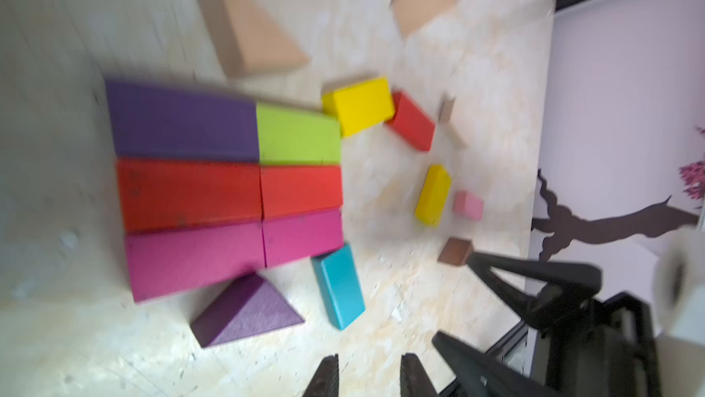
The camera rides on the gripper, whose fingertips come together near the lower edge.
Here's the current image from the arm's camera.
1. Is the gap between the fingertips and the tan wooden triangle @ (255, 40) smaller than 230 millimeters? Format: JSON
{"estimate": true}
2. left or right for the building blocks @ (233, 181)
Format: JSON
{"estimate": "left"}
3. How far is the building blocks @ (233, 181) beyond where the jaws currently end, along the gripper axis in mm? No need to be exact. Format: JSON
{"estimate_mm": 74}
